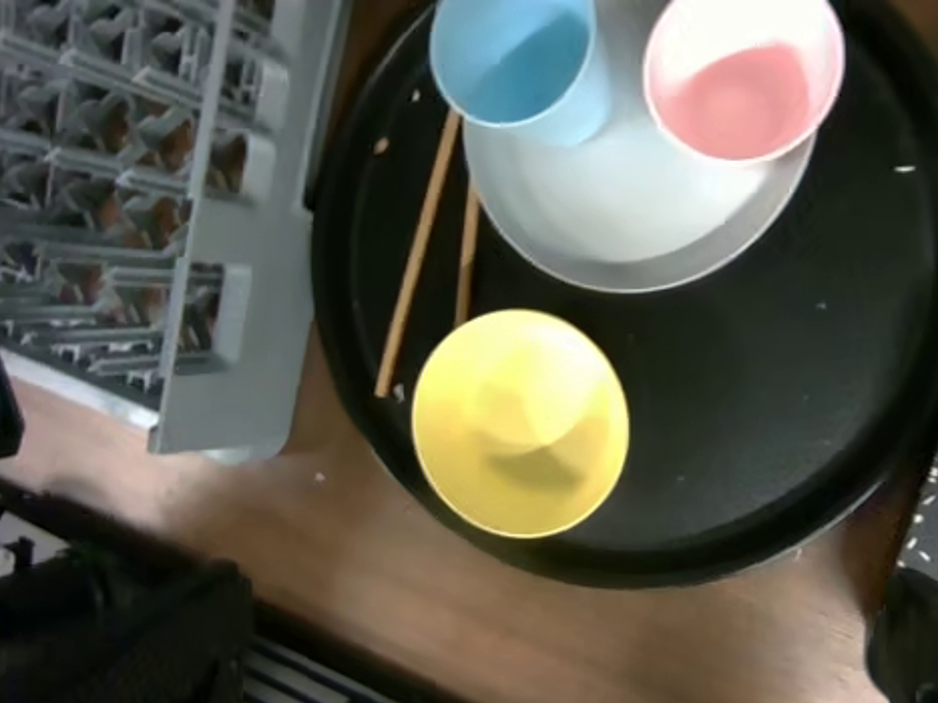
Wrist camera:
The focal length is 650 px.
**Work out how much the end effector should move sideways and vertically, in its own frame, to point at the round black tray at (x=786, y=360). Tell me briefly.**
Shift 12.0 centimeters to the right and 7.5 centimeters down.

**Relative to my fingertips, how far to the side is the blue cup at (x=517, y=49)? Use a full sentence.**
To be in line with the blue cup at (x=517, y=49), the fingertips should slide 2.2 centimeters to the left.

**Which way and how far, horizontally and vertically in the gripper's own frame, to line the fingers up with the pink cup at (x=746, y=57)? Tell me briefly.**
It's 7.7 centimeters to the right and 7.4 centimeters up.

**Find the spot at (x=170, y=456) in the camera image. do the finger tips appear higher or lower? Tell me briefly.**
In the camera image, the finger tips appear lower than the spot at (x=170, y=456).

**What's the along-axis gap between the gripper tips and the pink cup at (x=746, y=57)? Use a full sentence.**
In the gripper's forward direction, the gap from the tips to the pink cup at (x=746, y=57) measures 22.8 centimeters.

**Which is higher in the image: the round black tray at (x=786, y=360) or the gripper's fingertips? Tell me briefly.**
The round black tray at (x=786, y=360) is higher in the image.

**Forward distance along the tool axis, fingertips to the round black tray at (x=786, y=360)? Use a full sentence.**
Counting only the direction the gripper points, the round black tray at (x=786, y=360) is ahead of the jaw tips by 24.7 centimeters.

